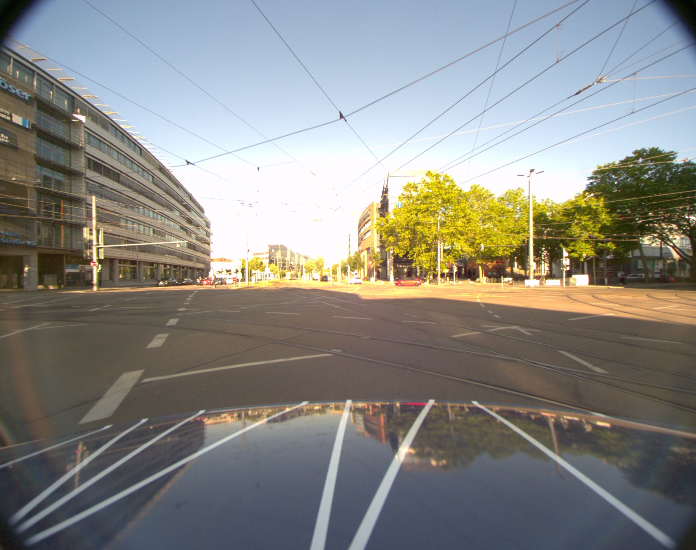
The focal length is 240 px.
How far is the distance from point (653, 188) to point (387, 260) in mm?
47889

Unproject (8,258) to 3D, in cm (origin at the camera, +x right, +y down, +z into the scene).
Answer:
(-4177, -235, 2998)

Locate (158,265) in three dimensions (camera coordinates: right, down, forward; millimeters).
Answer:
(-37555, -2459, 48051)

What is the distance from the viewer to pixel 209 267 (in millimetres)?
78294

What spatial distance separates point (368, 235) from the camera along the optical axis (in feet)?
253

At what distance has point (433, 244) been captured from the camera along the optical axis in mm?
46098

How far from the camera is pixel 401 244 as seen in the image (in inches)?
1830

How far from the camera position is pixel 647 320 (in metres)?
8.98

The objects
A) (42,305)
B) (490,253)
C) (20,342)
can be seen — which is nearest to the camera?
(20,342)

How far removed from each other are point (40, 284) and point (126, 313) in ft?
96.2

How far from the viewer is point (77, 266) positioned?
32182 millimetres

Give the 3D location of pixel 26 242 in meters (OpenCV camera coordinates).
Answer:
(-33.22, -3.59, 25.14)

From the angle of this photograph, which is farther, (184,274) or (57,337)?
(184,274)

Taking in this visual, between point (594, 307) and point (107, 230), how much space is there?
5171 centimetres

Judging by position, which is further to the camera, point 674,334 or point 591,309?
point 591,309

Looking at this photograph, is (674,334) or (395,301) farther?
(395,301)

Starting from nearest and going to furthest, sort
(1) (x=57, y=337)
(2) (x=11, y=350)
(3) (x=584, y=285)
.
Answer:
(2) (x=11, y=350)
(1) (x=57, y=337)
(3) (x=584, y=285)

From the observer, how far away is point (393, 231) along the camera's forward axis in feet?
153

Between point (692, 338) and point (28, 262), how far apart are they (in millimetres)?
48471

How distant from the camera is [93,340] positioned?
21.4ft

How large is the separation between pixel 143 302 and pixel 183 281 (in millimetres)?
37705

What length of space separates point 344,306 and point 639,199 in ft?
161

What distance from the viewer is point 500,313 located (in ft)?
34.9
